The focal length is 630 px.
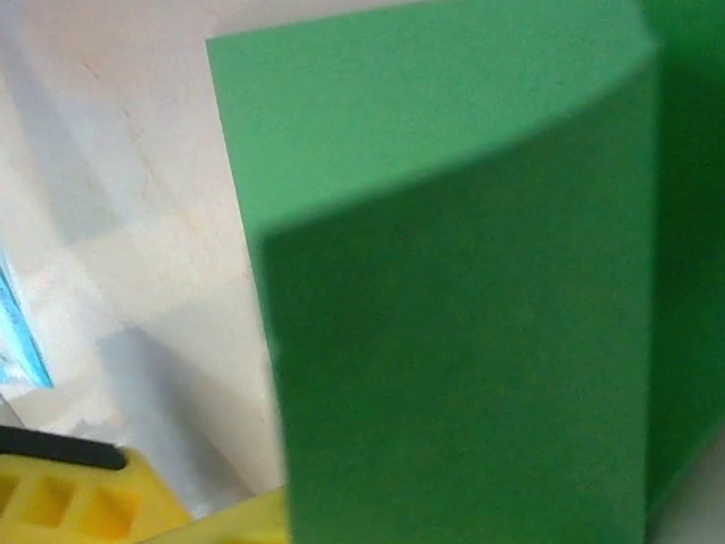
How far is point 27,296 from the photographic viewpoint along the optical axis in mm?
276

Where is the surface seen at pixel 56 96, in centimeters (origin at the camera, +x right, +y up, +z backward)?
(-7.4, 4.3, -14.9)

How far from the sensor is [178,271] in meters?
0.13

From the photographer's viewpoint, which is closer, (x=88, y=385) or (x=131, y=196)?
(x=131, y=196)

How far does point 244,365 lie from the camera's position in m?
0.12

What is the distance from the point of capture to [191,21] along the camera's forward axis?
3.56 inches

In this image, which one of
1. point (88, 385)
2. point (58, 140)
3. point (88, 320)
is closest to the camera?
point (58, 140)

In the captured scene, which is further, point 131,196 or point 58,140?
point 58,140

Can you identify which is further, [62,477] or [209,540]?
[62,477]

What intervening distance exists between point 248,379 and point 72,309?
0.13 m

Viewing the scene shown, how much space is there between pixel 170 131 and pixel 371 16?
57mm

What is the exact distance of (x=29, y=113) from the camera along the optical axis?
0.565 ft

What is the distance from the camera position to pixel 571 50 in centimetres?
4.7

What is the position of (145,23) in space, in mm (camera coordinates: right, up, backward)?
(-36, 41, -101)

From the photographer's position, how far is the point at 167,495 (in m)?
0.13

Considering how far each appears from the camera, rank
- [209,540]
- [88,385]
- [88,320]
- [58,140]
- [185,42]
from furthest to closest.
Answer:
[88,385] → [88,320] → [58,140] → [185,42] → [209,540]

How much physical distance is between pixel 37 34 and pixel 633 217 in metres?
0.15

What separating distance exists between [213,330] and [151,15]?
59 millimetres

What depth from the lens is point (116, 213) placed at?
0.476ft

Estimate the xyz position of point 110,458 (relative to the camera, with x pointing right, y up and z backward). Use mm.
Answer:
(-55, -41, -135)

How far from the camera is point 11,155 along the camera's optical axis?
20.5cm

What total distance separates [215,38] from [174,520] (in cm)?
9.6

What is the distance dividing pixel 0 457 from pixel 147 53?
3.55 inches
